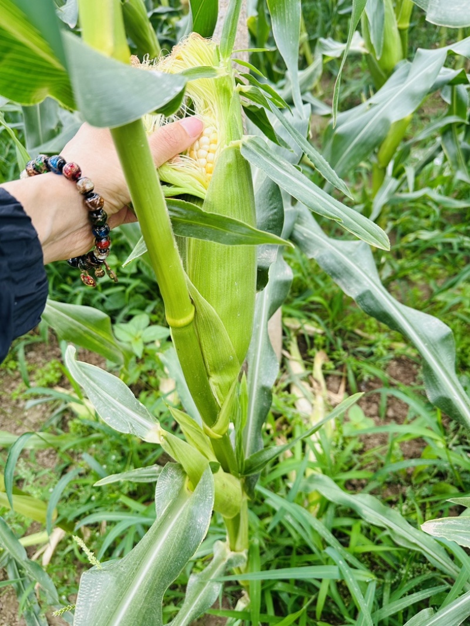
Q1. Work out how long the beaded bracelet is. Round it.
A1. 10 cm.

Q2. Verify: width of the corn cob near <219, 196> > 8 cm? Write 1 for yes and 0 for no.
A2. 0

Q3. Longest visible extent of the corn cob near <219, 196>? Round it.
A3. 25 cm.

